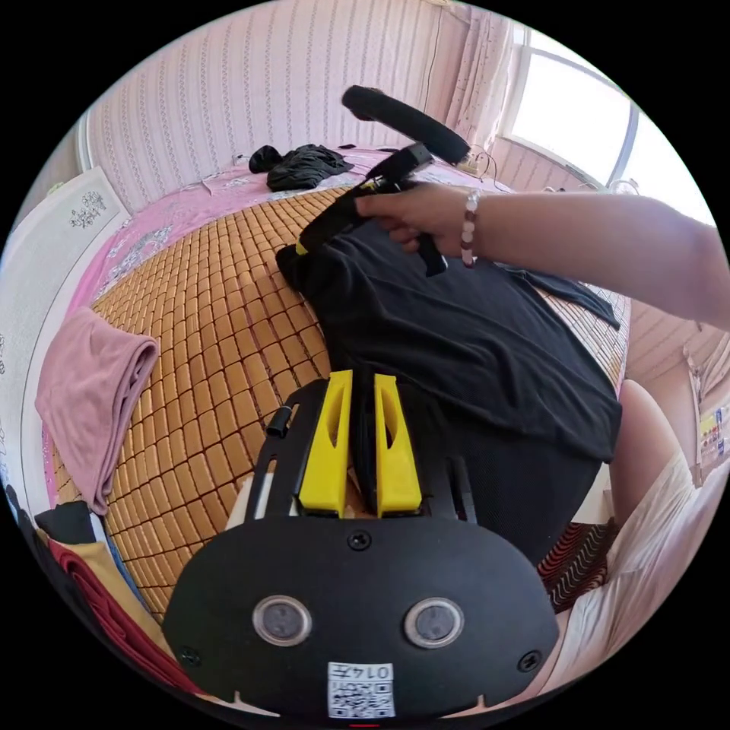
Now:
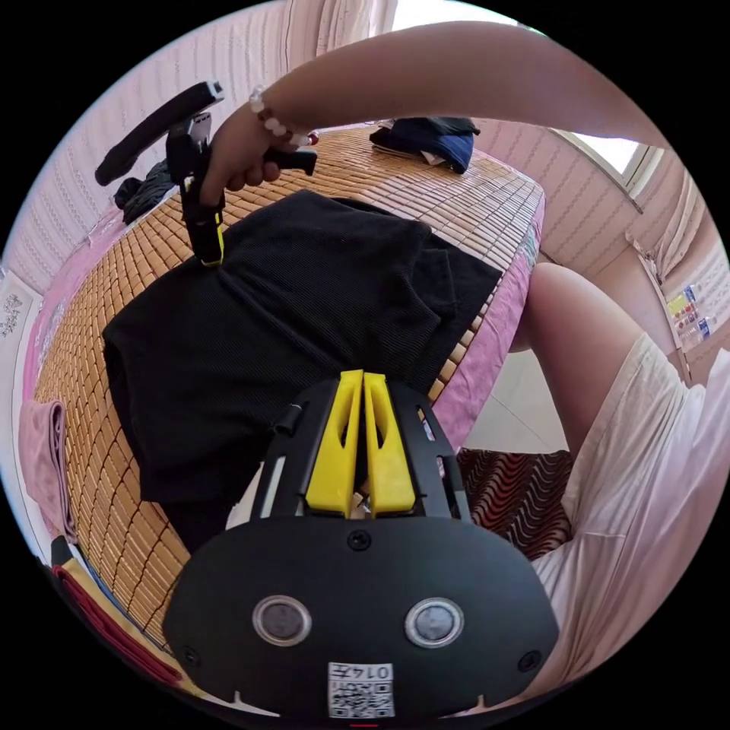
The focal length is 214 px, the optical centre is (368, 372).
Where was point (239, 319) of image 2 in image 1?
[491, 376]
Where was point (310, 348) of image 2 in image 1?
[540, 421]
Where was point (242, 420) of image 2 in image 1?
[498, 464]
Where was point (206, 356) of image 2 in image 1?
[465, 398]
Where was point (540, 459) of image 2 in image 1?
[594, 528]
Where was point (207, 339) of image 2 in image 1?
[465, 382]
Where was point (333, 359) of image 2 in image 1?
[549, 432]
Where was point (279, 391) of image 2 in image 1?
[523, 447]
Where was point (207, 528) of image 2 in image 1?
hidden
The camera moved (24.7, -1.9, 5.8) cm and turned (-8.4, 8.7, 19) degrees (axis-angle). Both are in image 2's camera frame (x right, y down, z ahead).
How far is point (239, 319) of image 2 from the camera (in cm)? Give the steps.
Match in image 1: (491, 376)
Lens distortion: too large to triangulate
Depth ≈ 20.6 cm
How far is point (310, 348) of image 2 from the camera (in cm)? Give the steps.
Match in image 1: (540, 421)
Lens distortion: too large to triangulate
Depth ≈ 19.9 cm
